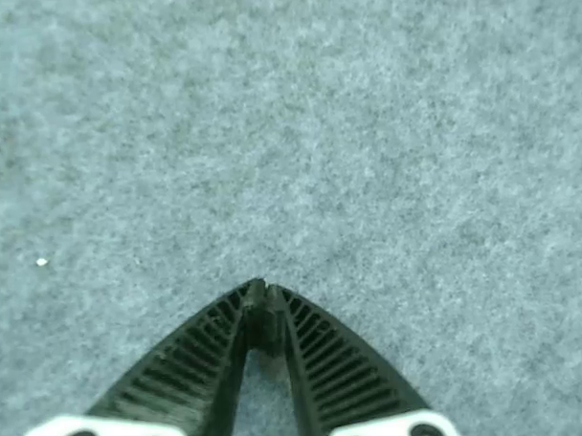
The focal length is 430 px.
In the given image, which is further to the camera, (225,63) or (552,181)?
(552,181)

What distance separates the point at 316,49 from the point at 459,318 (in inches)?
3.87

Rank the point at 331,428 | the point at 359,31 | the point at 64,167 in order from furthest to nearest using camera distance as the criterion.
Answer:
the point at 359,31, the point at 64,167, the point at 331,428

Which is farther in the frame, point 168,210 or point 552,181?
point 552,181

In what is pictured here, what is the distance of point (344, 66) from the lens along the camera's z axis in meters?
0.14

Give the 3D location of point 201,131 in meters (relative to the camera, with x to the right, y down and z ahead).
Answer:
(-0.026, -0.025, 0.125)

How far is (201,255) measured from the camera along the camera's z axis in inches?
4.84

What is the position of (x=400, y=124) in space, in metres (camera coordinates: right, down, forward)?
(0.036, -0.030, 0.139)

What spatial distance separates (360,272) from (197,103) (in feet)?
0.23

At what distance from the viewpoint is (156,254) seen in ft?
0.40

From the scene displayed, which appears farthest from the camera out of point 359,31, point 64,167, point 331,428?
point 359,31

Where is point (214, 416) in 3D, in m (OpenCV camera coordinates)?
(-0.014, 0.037, 0.082)

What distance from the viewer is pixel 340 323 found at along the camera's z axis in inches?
4.14

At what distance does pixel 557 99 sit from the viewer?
0.500 feet

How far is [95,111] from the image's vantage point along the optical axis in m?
0.12

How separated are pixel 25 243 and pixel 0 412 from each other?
1.71 inches

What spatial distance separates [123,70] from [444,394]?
13.8cm

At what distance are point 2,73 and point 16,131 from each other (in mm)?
16

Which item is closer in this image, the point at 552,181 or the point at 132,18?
the point at 132,18

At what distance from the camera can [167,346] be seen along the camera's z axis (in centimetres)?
9.4

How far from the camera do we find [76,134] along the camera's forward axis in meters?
0.12

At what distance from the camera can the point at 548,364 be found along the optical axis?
0.485ft

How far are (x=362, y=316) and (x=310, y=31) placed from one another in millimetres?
91
